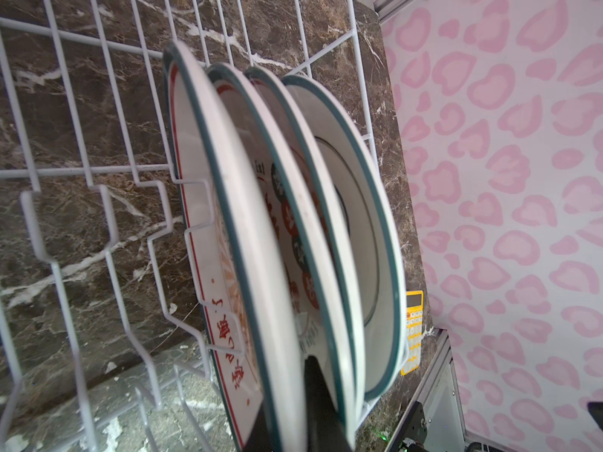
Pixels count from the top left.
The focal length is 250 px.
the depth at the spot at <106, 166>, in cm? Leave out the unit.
18.3

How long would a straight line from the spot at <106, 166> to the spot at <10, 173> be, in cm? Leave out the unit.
4.9

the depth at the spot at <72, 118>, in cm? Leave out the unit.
17.2

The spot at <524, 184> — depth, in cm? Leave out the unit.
49.9

